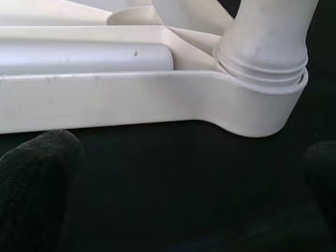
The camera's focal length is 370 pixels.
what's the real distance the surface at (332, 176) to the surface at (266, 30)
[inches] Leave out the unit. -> 4.4
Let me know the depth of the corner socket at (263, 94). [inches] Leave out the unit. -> 7.9
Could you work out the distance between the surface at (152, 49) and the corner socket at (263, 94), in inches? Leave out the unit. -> 2.7
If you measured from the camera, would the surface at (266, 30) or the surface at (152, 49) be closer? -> surface at (266, 30)
